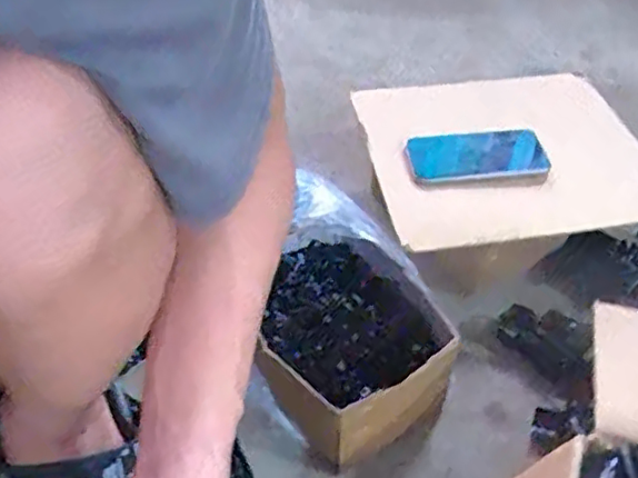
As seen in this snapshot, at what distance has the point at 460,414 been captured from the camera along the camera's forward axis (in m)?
0.612

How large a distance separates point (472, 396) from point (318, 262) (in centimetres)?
19.6

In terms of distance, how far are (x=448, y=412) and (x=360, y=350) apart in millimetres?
101

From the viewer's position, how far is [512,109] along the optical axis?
796 mm

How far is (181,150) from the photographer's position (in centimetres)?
27.2

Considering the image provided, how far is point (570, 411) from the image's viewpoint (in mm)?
599

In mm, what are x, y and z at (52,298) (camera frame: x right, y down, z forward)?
(-108, 24, 266)

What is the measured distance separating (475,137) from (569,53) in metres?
0.484

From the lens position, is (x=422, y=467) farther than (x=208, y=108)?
Yes

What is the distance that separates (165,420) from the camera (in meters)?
0.372

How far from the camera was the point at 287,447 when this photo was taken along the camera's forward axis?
1.911ft

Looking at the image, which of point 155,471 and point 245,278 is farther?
point 245,278

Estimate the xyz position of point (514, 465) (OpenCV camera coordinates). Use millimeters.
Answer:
(173, 200, 581)

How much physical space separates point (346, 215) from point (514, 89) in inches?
12.48

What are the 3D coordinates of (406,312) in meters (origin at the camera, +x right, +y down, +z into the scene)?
(0.082, 0.069, 0.615)

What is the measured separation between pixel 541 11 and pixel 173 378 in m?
1.103

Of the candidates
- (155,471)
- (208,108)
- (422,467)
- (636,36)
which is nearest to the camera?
(208,108)

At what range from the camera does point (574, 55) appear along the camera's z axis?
1095 mm

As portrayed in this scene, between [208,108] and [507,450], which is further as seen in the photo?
[507,450]

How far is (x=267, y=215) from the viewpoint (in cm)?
43.5

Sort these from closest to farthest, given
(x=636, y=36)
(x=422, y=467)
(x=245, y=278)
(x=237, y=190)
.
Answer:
(x=237, y=190) < (x=245, y=278) < (x=422, y=467) < (x=636, y=36)

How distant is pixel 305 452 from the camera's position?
58.1 centimetres

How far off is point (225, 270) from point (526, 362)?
0.379 m
